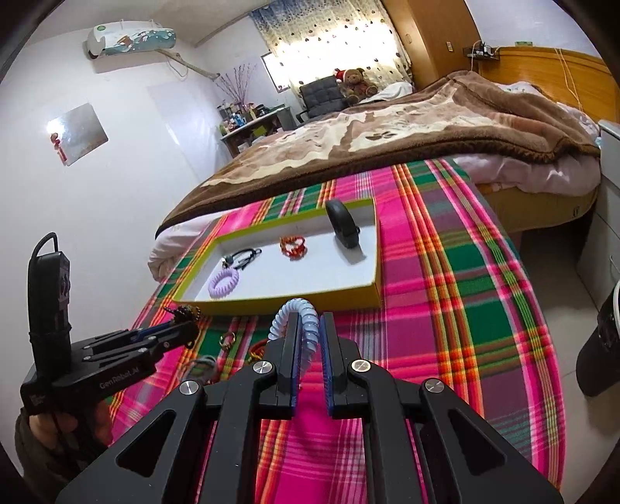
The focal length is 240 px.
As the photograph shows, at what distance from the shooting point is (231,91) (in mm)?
2220

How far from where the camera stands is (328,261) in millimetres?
284

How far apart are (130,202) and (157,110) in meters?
0.92

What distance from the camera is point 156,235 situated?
861 millimetres

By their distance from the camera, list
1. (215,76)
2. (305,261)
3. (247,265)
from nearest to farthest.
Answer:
(305,261), (247,265), (215,76)

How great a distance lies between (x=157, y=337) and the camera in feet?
0.54

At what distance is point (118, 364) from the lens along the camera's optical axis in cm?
10.2

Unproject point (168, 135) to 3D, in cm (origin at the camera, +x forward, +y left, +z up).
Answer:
(159.1, 120.2, 108.0)

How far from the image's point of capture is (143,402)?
0.21m

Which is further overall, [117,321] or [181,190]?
[181,190]

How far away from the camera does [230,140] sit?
92.45 inches

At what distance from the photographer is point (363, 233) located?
295mm

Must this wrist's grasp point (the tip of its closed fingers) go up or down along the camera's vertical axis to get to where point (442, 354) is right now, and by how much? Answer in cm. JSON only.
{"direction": "down", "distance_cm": 3.5}

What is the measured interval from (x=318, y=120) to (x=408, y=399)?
2.02 meters

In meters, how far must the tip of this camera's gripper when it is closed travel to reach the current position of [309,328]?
0.005

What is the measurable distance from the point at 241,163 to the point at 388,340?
1.20 metres

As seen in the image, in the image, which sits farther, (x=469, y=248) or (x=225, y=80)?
(x=225, y=80)

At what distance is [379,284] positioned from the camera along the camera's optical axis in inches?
8.05

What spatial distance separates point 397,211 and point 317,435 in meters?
0.28

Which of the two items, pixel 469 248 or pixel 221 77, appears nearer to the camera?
pixel 469 248

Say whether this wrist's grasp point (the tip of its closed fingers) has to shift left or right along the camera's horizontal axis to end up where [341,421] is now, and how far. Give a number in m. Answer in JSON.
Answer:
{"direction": "right", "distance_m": 0.023}

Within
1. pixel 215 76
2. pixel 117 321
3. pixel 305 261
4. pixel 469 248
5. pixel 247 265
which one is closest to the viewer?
pixel 469 248

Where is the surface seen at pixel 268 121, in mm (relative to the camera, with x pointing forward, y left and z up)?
(2293, 441, 1538)

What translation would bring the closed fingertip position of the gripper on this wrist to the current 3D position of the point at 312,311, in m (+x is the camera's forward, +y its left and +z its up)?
(0.005, -0.001, 0.008)

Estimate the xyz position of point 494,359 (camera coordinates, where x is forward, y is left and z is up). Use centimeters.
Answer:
(12.4, -13.7, -7.3)

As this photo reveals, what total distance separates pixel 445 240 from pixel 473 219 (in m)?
0.05

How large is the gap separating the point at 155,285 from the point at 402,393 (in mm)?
1716
